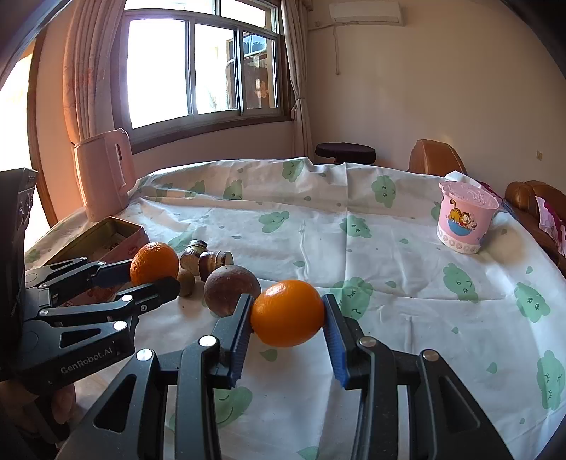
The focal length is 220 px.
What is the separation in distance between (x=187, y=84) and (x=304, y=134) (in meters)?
1.359

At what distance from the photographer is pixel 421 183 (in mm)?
337

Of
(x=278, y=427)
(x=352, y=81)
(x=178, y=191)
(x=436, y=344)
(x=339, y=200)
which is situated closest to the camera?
(x=278, y=427)

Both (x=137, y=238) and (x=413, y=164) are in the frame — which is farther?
(x=413, y=164)

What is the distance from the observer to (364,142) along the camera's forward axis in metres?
2.114

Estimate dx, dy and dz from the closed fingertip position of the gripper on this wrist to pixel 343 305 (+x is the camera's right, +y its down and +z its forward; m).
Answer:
(0.052, 0.020, 0.060)

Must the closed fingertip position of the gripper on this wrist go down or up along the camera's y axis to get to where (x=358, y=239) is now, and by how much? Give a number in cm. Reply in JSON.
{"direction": "up", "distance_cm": 4.3}

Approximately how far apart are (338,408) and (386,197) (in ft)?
1.076

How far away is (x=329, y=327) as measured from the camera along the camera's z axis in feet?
0.315

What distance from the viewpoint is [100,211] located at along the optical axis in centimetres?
39.2

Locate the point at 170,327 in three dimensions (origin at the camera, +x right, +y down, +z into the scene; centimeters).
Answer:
(-10.8, 7.8, 17.3)

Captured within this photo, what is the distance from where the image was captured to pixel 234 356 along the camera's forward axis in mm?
72

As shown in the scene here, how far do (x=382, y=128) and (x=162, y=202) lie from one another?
7.551ft

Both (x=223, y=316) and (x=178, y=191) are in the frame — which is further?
(x=178, y=191)

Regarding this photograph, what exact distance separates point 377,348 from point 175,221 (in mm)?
362

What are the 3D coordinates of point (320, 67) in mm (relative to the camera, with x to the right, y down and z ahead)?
(400, -2024, 1858)

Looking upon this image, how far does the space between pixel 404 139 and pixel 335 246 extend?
2.278m

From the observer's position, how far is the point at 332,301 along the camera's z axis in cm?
10.7

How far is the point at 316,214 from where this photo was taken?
34.5 centimetres

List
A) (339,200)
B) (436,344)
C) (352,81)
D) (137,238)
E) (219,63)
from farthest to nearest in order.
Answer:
(352,81) > (219,63) > (339,200) > (137,238) > (436,344)

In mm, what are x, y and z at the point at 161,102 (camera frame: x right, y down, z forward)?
(-830, -949, 1051)

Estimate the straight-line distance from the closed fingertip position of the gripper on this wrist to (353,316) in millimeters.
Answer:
83

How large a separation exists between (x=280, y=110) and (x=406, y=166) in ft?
4.881

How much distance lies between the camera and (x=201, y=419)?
40 mm

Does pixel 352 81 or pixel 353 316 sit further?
pixel 352 81

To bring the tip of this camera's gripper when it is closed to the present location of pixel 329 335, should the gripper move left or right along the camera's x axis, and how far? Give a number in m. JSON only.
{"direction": "right", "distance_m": 0.020}

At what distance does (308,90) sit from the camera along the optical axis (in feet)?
6.810
